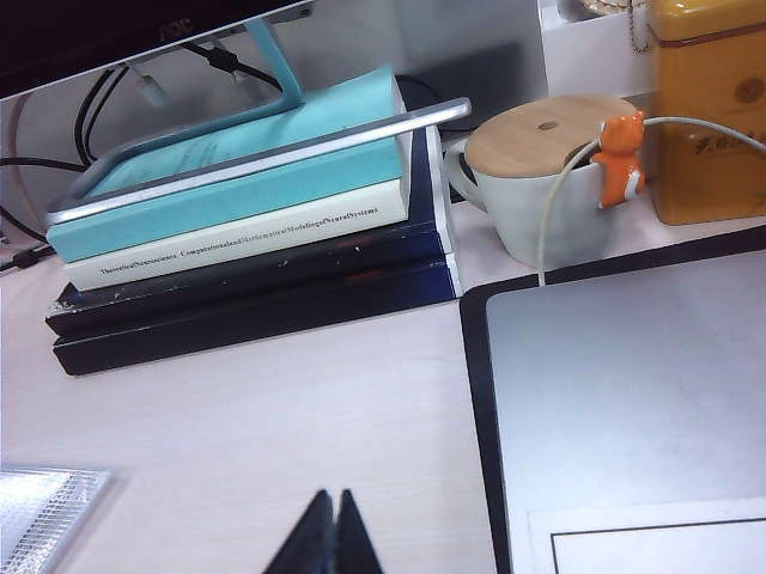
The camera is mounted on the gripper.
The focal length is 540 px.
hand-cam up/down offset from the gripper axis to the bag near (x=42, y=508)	Down: 7.0 inches
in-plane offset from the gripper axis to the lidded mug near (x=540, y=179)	Right: 3.4 inches, down: 1.0 inches
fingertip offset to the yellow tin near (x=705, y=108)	Right: 7.1 inches, up: 0.3 inches, forward: 9.9 inches
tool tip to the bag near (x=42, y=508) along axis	4.9 inches
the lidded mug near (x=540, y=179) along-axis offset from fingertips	8.9 inches
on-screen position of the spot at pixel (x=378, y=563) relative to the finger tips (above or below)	Below
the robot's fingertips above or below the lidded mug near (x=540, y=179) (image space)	Below
